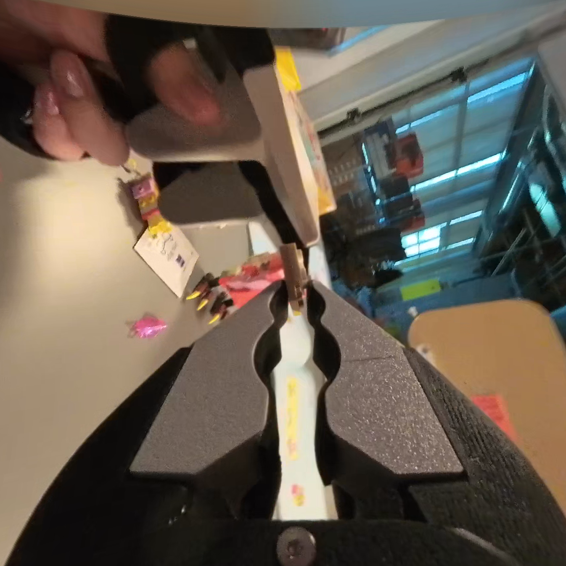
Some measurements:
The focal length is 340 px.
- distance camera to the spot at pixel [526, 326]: 54.2 centimeters.
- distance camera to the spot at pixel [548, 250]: 460.2 centimeters.
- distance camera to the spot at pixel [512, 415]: 47.9 centimeters.
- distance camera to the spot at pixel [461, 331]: 55.5 centimeters.
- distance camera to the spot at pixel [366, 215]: 489.5 centimeters.
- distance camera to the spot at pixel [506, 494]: 5.5 centimeters.
